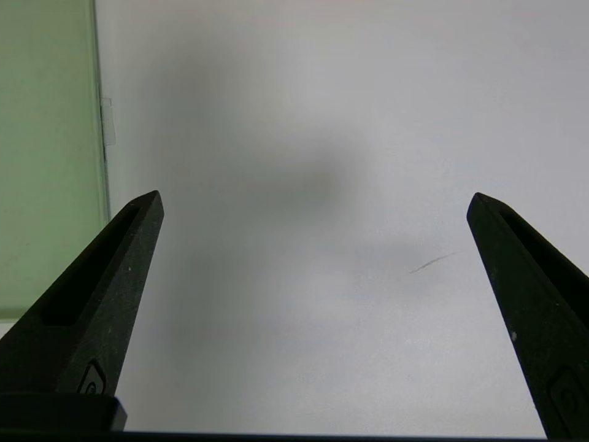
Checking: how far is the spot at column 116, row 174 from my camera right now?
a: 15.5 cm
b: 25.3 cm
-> b
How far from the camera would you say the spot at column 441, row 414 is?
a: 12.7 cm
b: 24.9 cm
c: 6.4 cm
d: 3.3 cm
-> b
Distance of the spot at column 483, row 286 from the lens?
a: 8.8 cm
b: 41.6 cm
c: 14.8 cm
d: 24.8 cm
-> d
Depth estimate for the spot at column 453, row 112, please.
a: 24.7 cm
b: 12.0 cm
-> a
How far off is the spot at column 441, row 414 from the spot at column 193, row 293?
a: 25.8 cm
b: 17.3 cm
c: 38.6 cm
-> b
